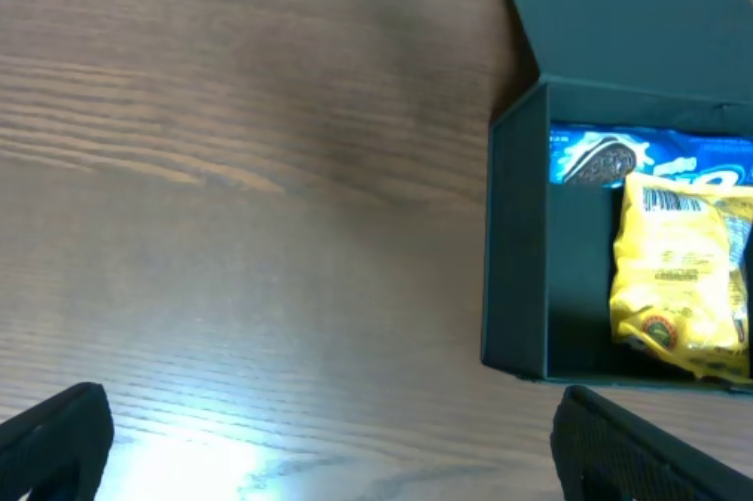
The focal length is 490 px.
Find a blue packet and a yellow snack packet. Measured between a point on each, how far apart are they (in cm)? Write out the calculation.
Blue packet: pixel (597, 153), depth ~ 32.4 cm
Yellow snack packet: pixel (679, 290), depth ~ 32.9 cm
Offset across the image ~ 11.1 cm
Depth offset = 32.9 - 32.4 = 0.5 cm
Straight-line distance = sqrt(offset across the image**2 + depth offset**2) = sqrt(11.1**2 + 0.5**2) = 11.1 cm
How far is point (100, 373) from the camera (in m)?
0.327
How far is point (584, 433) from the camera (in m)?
0.085
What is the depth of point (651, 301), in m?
0.331
